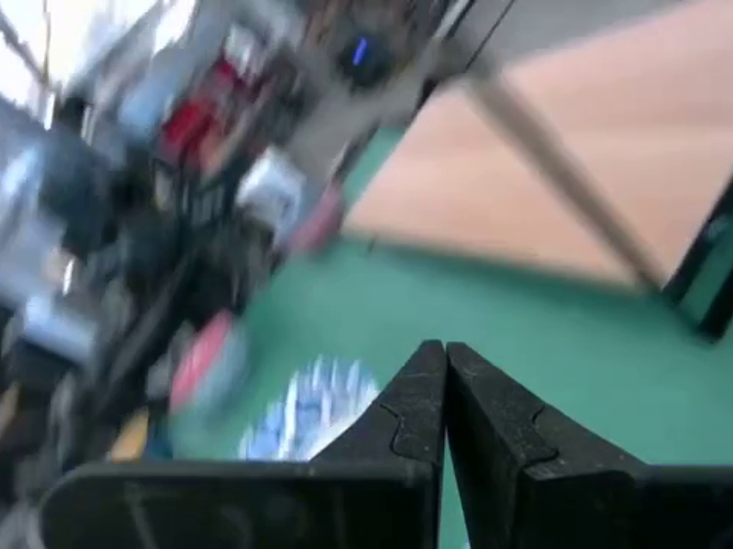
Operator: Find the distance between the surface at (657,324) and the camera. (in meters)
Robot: Approximately 0.245 m.
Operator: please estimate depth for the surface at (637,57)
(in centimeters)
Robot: Depth: 31.9 cm.
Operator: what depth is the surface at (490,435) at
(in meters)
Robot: Somewhere near 0.068 m.
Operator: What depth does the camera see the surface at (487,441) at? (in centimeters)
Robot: 6.9 cm.
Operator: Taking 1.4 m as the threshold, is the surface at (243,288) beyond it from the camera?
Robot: no
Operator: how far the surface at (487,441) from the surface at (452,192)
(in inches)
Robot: Approximately 14.1 in.
